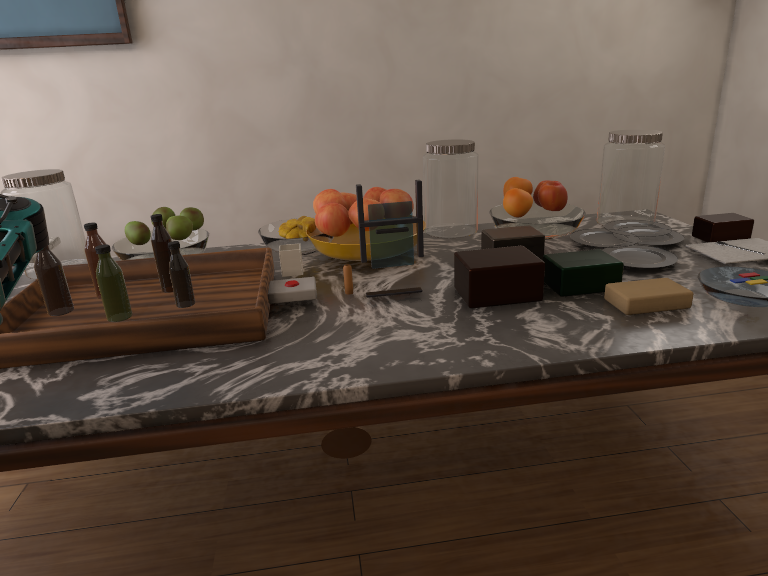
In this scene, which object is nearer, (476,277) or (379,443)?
(476,277)

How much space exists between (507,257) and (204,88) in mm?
2088

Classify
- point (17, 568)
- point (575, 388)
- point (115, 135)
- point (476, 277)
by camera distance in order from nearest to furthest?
point (575, 388) < point (476, 277) < point (17, 568) < point (115, 135)

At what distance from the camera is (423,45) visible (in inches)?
117.41

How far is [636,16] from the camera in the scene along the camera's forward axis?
3083 millimetres

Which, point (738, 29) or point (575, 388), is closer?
point (575, 388)

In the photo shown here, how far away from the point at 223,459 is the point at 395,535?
77.9cm

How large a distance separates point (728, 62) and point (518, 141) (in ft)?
4.294

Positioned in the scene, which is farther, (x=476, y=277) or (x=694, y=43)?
(x=694, y=43)

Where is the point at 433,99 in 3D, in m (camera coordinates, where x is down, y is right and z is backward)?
(-1.055, 0.277, -3.091)

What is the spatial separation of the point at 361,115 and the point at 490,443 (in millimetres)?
1889

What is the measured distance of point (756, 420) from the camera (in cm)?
220.9

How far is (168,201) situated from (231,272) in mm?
1438

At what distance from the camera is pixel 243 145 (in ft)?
9.963

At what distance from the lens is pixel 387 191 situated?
6.596 ft

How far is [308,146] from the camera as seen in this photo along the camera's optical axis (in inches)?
121.54

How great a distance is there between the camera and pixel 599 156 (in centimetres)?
334.7

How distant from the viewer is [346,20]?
2.886 m

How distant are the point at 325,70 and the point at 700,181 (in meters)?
2.431

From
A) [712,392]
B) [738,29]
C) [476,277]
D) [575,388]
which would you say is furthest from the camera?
[738,29]

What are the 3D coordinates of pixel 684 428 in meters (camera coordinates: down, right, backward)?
(0.556, 1.188, -2.185)

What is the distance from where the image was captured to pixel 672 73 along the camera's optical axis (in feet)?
10.588

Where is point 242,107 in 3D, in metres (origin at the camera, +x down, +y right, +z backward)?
(-0.969, -0.760, -2.967)
